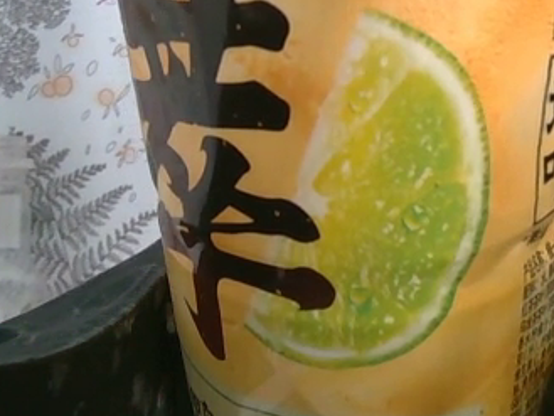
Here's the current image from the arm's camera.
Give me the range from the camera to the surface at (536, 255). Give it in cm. 7.0
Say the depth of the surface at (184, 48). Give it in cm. 6.1
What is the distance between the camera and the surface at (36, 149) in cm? 36.7
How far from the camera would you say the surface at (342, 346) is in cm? 7.0
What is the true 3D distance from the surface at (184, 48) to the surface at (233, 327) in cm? 3.2
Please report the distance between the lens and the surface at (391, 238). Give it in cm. 6.3
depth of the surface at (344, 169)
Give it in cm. 6.0
